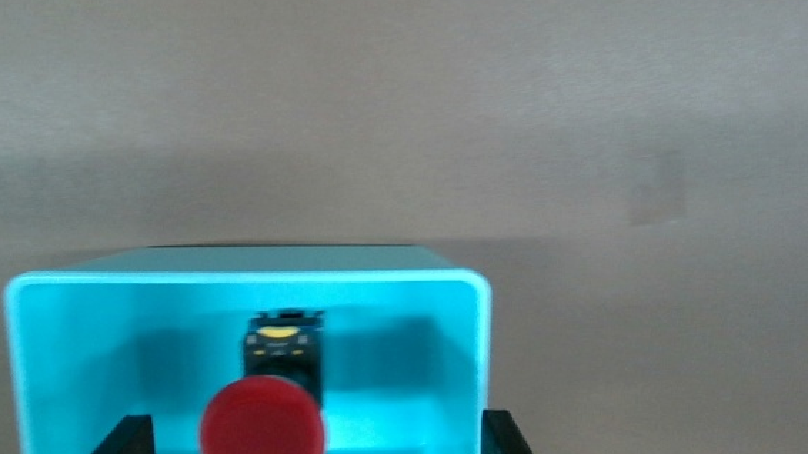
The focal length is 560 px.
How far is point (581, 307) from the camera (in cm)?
23.7
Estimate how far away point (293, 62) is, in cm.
22.1
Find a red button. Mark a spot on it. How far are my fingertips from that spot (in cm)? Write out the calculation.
Where the fingertips would meet: pixel (320, 425), depth: about 16.4 cm
Red button: pixel (260, 431), depth: about 15.9 cm
Forward = object depth - fingertip depth = 15.9 - 16.4 = -0.5 cm
Right of the fingertips: about -1.7 cm
Down from the fingertips: about 0.0 cm
Distance = sqrt(forward^2 + right^2 + down^2) = sqrt((-0.5)^2 + (-1.7)^2 + 0.0^2) = 1.8 cm
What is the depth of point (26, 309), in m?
0.167
